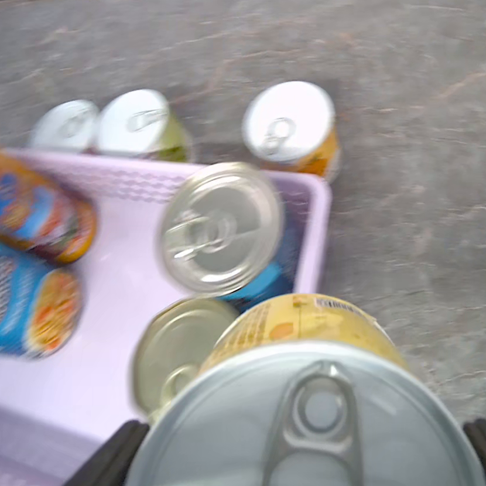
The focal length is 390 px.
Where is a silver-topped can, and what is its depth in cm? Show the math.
Position in the image: (229, 240)
Endpoints: (162, 261), (286, 215)
Apparent size = √((286 - 162)² + (261 - 215)²) = 132 px
Actual size ≈ 8.3 cm
Distance = focal length · actual size / apparent size = 390 · 8.3 / 132 = 24.5 cm
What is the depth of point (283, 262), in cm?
25.4
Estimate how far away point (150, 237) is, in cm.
38.7
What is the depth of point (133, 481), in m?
0.07
